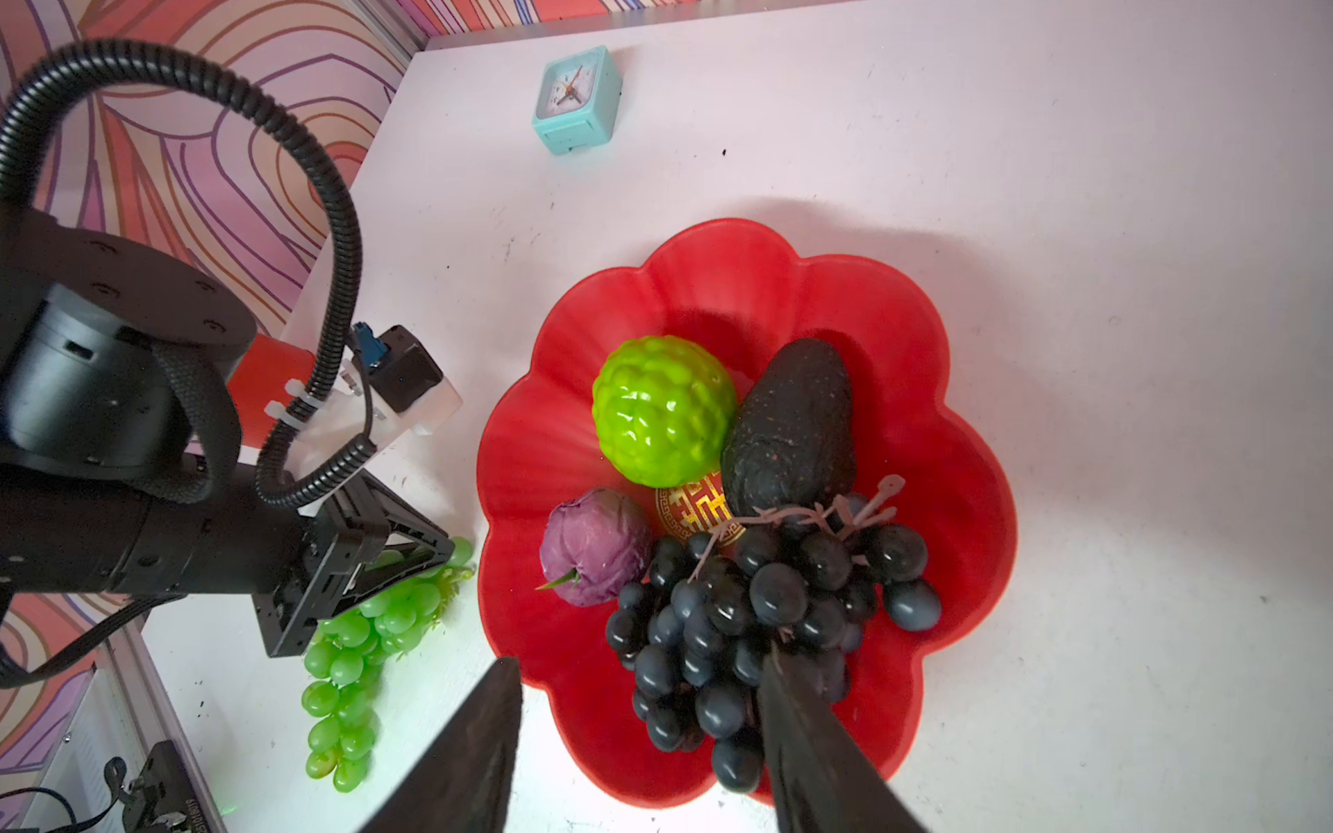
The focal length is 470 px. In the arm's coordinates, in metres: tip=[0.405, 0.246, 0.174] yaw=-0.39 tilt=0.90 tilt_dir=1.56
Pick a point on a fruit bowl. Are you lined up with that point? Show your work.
Fruit bowl: at (724, 290)
Going straight down, the gripper lands at: (751, 646)
Offset right in the image ≈ -0.012 m
Offset up in the image ≈ 0.171 m
Image right, in the arm's axes = (cos(yaw), sin(yaw)) = (cos(-0.39), sin(-0.39)) = (0.925, -0.380)
Image up, in the arm's axes = (-sin(yaw), cos(yaw)) = (0.380, 0.925)
Move = offset right × image right + offset up × image up = -0.012 × (0.925, -0.380) + 0.171 × (0.380, 0.925) = (0.054, 0.163) m
Goal = tip + move = (0.405, 0.246) + (0.054, 0.163) = (0.459, 0.409) m
Distance to move = √(0.054² + 0.163²) = 0.172 m
Lined up (within 0.02 m)? 0.172 ≥ 0.02, so no
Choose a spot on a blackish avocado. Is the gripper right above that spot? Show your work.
Blackish avocado: at (789, 458)
Going straight down, the gripper lands at: (751, 646)
Offset right in the image ≈ 0.018 m
Offset up in the image ≈ 0.069 m
Image right, in the arm's axes = (cos(yaw), sin(yaw)) = (cos(-0.39), sin(-0.39)) = (0.925, -0.380)
Image up, in the arm's axes = (-sin(yaw), cos(yaw)) = (0.380, 0.925)
Move = offset right × image right + offset up × image up = 0.018 × (0.925, -0.380) + 0.069 × (0.380, 0.925) = (0.043, 0.057) m
Goal = tip + move = (0.405, 0.246) + (0.043, 0.057) = (0.448, 0.303) m
Distance to move = √(0.043² + 0.057²) = 0.071 m
Lined up (within 0.02 m)? 0.071 ≥ 0.02, so no
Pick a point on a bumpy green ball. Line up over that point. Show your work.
Bumpy green ball: at (664, 391)
Going straight down, the gripper lands at: (751, 646)
Offset right in the image ≈ -0.036 m
Offset up in the image ≈ 0.104 m
Image right, in the arm's axes = (cos(yaw), sin(yaw)) = (cos(-0.39), sin(-0.39)) = (0.925, -0.380)
Image up, in the arm's axes = (-sin(yaw), cos(yaw)) = (0.380, 0.925)
Move = offset right × image right + offset up × image up = -0.036 × (0.925, -0.380) + 0.104 × (0.380, 0.925) = (0.006, 0.110) m
Goal = tip + move = (0.405, 0.246) + (0.006, 0.110) = (0.411, 0.356) m
Distance to move = √(0.006² + 0.110²) = 0.110 m
Lined up before moving (within 0.02 m)? 0.110 ≥ 0.02, so no
